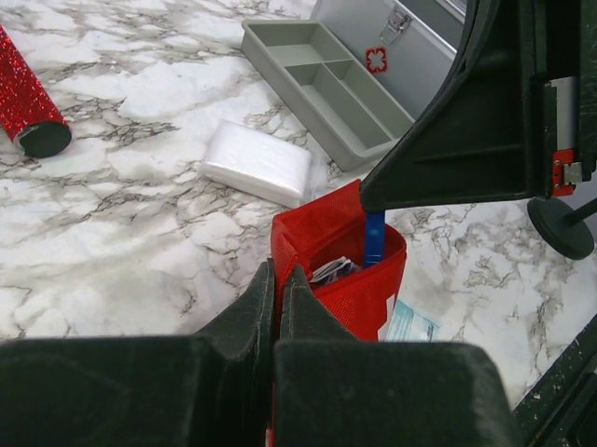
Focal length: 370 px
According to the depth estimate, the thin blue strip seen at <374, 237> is 20.5 cm from the camera.
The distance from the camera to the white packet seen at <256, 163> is 33.8 cm.
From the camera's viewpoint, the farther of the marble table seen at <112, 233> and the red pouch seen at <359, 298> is the marble table.
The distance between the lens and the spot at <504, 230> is 48.6 cm.
